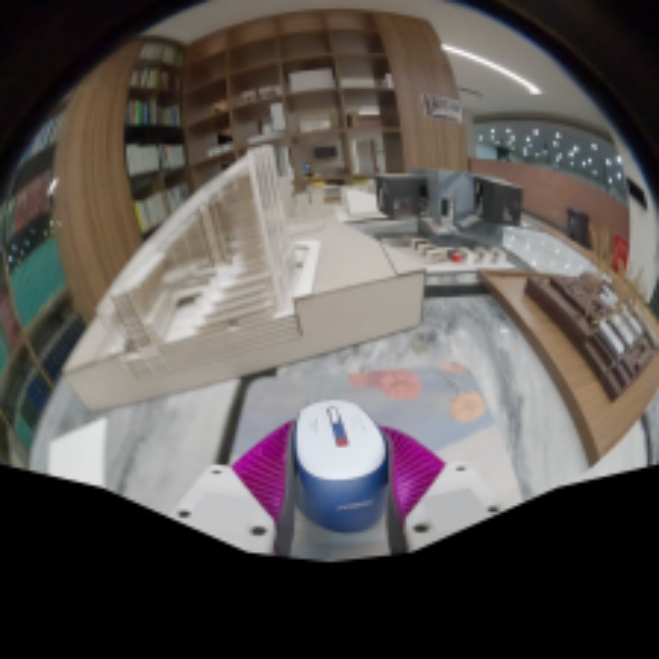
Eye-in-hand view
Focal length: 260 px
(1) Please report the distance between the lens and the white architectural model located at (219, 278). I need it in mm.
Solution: 305
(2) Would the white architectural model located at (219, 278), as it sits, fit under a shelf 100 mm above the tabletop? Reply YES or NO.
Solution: NO
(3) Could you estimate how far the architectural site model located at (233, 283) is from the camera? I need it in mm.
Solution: 243
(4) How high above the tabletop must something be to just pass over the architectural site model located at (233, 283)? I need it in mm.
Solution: 222
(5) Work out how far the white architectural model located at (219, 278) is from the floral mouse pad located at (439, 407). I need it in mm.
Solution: 300
